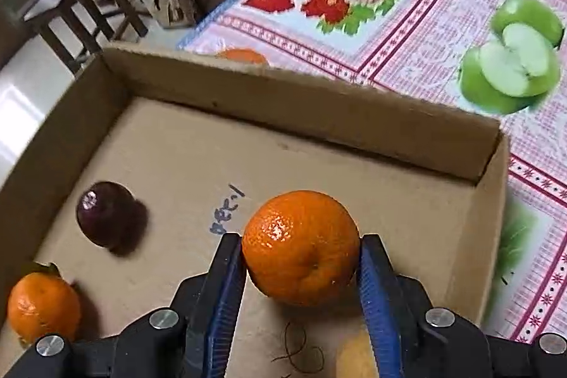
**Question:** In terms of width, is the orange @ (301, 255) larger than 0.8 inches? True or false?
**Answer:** True.

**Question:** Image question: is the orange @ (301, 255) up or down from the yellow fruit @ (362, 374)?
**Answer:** Up.

